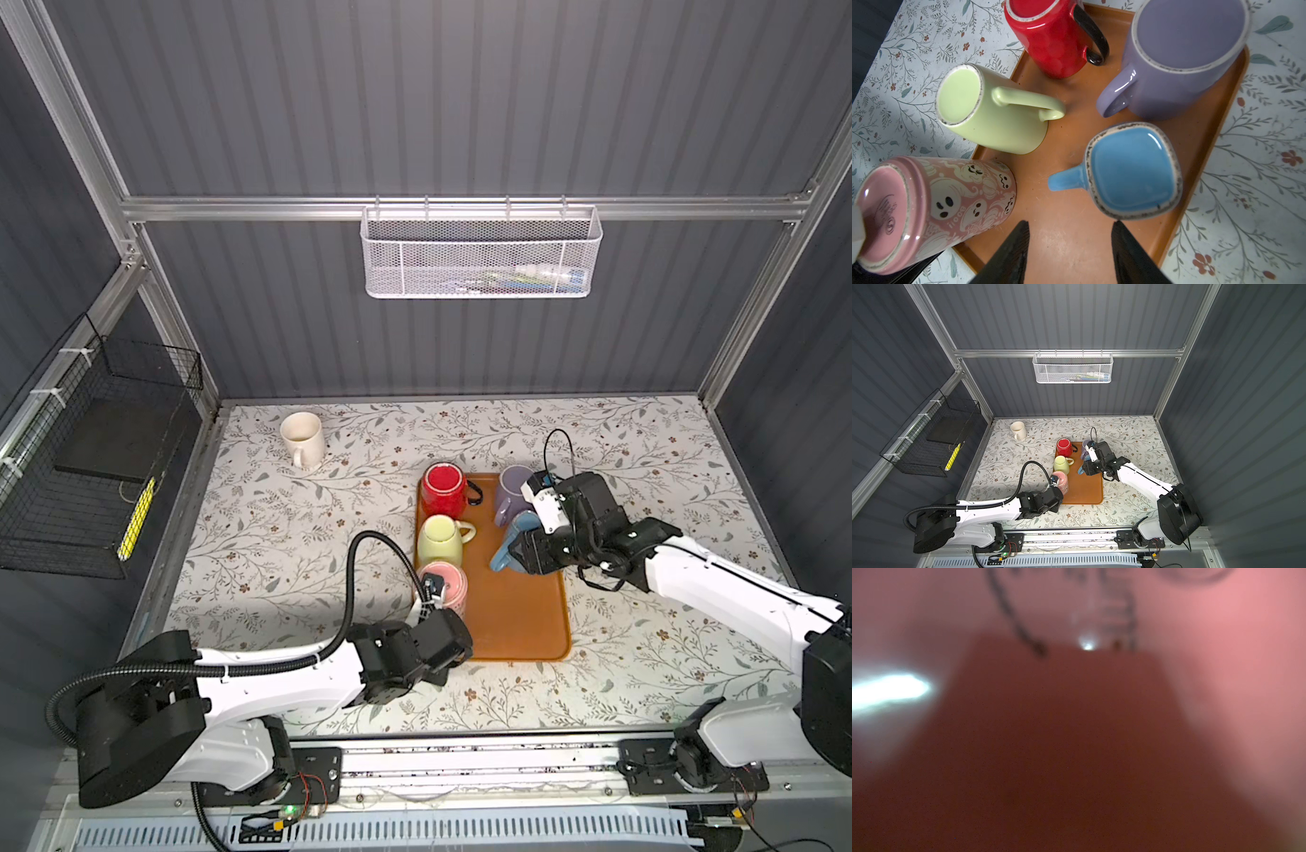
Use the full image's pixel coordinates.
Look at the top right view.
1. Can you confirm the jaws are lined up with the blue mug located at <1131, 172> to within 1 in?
nope
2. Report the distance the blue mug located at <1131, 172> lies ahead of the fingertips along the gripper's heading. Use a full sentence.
For the fingertips to be even with the blue mug located at <1131, 172>, the arm must advance 1.2 cm.
